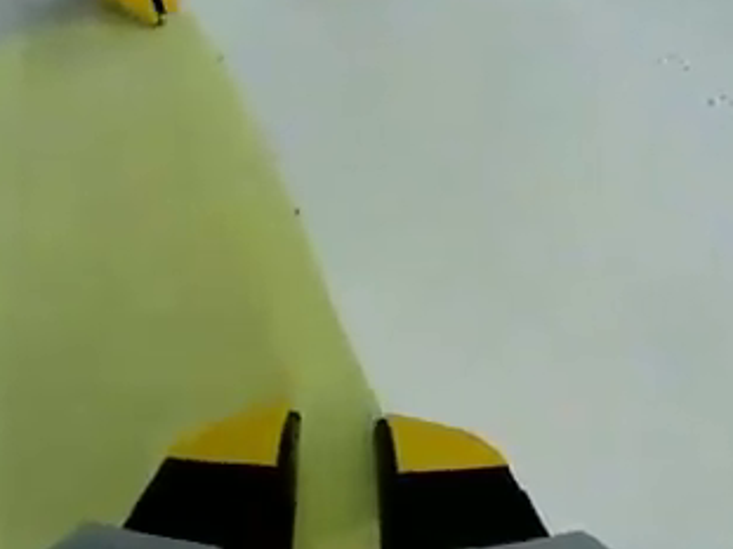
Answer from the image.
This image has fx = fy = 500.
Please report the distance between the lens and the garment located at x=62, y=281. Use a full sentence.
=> The camera is separated from the garment located at x=62, y=281 by 14.6 cm.
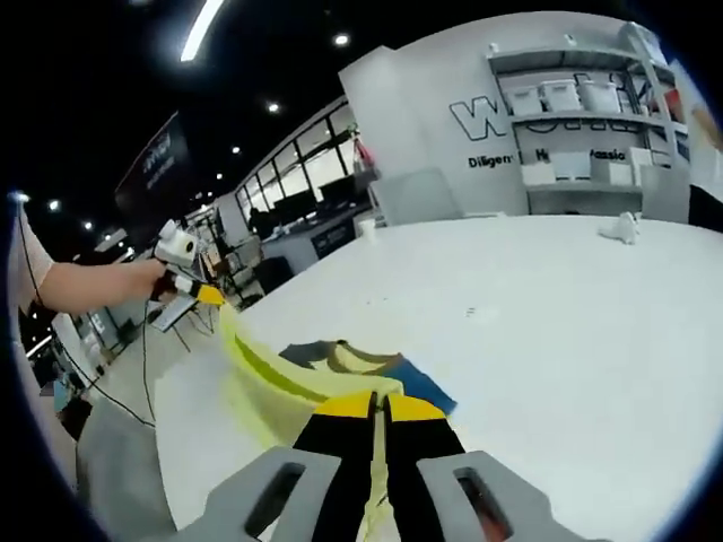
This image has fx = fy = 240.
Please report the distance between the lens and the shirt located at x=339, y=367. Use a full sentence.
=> The camera is separated from the shirt located at x=339, y=367 by 35.6 cm.
